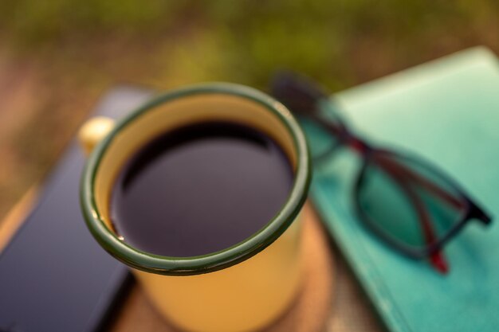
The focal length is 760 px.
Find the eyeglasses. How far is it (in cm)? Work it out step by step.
Pixel: (385, 180)
Endpoints: (275, 78), (449, 239)
Span in the image = sqrt((449 - 275)**2 + (239 - 78)**2) = 237 px
True span ~ 12.0 cm
Depth = focal length * true span / span in the image = 760 * 12.0 / 237 = 38.5 cm
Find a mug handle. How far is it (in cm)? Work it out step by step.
Pixel: (94, 132)
Endpoints: (80, 146), (108, 118)
Span in the image = sqrt((108 - 80)**2 + (146 - 118)**2) = 40 px
True span ~ 1.7 cm
Depth = focal length * true span / span in the image = 760 * 1.7 / 40 = 32.3 cm
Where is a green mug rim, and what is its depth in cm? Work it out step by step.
Pixel: (217, 256)
Endpoints: (92, 234), (308, 151)
Span in the image = sqrt((308 - 92)**2 + (234 - 151)**2) = 231 px
True span ~ 8.5 cm
Depth = focal length * true span / span in the image = 760 * 8.5 / 231 = 28.0 cm
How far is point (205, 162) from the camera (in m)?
0.348
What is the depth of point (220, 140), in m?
0.349
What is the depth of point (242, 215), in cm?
32.3
